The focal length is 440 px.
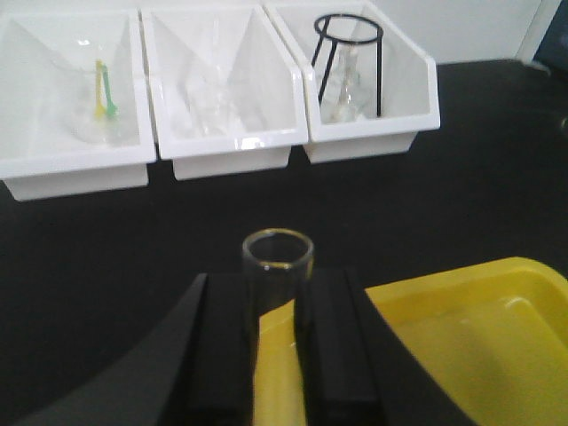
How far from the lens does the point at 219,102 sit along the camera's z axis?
590 millimetres

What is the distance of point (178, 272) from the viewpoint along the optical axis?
39.9 cm

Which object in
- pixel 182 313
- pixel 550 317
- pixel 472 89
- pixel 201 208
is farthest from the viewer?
pixel 472 89

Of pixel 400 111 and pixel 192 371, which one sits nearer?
pixel 192 371

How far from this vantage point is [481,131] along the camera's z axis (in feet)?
1.954

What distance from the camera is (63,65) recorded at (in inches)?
21.76

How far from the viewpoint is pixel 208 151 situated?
43.9cm

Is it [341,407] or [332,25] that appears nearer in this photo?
[341,407]

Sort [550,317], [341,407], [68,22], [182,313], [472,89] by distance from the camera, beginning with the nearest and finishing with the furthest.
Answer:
[341,407] → [182,313] → [550,317] → [68,22] → [472,89]

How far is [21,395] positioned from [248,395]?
0.319 m

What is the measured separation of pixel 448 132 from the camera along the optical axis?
0.589 meters

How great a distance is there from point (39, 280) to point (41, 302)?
23 mm

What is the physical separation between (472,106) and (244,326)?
2.110ft

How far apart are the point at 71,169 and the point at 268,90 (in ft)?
0.776

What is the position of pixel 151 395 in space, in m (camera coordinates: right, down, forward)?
(-0.018, 0.029, 0.064)

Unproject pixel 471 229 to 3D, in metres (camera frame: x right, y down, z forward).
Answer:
(0.206, 0.036, 0.461)

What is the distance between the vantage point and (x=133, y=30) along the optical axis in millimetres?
505

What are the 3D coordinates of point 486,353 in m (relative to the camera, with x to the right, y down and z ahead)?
(0.172, 0.129, 0.358)

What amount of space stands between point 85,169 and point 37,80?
0.188 m

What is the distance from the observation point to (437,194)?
19.59 inches

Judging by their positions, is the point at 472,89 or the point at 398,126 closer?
the point at 398,126

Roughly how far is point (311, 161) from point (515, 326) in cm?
26.4

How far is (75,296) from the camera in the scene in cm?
37.6
